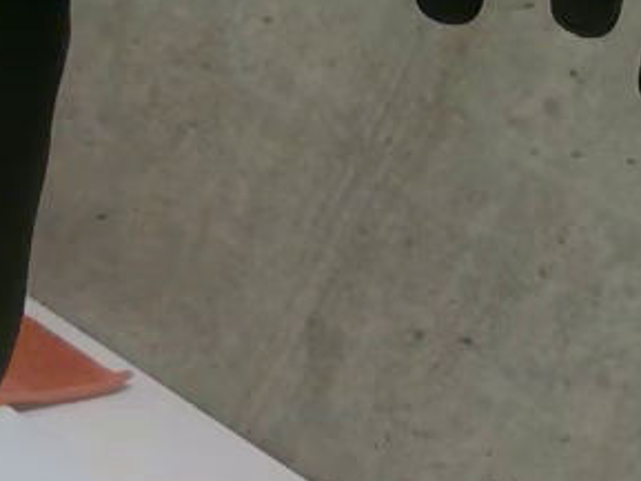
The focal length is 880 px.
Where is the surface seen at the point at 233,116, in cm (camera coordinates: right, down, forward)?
(-7.0, -10.2, 75.9)

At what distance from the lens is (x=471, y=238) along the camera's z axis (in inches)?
26.35

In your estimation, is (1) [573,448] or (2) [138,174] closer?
(1) [573,448]

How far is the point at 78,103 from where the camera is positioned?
82.5 centimetres

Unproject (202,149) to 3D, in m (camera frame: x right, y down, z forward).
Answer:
(-0.098, -0.076, 0.771)

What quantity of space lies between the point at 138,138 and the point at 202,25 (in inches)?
4.44

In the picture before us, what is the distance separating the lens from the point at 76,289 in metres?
0.821

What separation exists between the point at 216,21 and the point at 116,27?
0.100 metres

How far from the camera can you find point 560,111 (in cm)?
64.5

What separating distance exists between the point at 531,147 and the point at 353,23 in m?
0.177

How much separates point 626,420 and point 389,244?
22.7cm

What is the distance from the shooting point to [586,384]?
2.057 ft

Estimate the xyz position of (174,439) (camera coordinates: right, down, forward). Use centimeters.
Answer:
(-11.2, 15.4, 67.8)

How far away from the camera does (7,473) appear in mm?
533

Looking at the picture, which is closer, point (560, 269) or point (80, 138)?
point (560, 269)

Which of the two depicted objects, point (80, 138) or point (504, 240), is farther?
point (80, 138)

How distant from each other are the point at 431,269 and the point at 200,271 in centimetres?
20.7

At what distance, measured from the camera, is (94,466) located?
0.586 meters

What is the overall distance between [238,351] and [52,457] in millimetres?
210

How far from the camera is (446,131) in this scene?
0.681m

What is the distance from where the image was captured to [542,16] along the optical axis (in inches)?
25.71
